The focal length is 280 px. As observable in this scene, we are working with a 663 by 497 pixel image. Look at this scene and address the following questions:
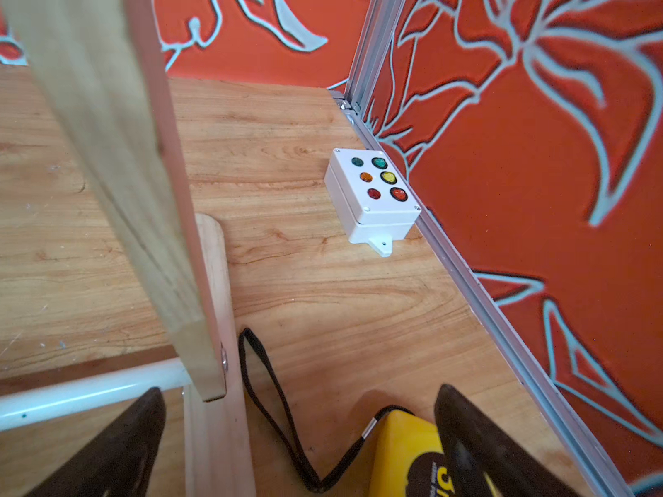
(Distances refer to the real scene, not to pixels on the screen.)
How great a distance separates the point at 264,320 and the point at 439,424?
115mm

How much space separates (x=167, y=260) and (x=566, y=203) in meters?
0.299

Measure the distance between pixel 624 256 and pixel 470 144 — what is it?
0.157m

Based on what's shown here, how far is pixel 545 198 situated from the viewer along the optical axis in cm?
26.3

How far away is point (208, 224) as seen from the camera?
0.663 ft

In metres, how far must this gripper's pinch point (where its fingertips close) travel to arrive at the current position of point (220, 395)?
0.063

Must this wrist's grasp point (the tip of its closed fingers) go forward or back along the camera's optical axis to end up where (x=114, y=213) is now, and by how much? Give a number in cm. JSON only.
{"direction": "back", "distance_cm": 4.8}

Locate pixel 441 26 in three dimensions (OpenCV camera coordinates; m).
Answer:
(0.125, -0.241, 0.334)

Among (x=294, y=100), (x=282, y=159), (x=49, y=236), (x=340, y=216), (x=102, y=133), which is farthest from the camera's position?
(x=294, y=100)

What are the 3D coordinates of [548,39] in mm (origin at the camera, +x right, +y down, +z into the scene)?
(176, -160, 247)

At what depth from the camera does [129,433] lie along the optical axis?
7.2 cm

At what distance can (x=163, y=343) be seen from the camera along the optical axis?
155mm

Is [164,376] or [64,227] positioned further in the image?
[64,227]

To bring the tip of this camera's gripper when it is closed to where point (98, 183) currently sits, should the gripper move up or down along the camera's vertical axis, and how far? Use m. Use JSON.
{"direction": "up", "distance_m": 0.059}

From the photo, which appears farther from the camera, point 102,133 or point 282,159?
point 282,159

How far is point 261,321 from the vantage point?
0.181m

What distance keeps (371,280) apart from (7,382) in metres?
0.225

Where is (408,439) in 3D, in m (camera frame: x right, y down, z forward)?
(0.036, 0.087, 0.142)

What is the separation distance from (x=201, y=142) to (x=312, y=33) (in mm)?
284

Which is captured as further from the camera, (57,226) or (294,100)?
(294,100)

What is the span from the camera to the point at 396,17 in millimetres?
391

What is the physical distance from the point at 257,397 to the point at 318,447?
4.0cm

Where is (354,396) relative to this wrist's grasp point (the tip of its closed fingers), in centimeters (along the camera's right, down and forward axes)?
(2.2, 3.3, 7.4)

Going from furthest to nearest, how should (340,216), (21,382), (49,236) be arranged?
(340,216) > (49,236) > (21,382)

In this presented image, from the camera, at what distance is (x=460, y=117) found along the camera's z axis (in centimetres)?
32.6

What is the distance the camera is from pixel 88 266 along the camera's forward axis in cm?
16.8

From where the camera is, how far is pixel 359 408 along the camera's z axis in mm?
167
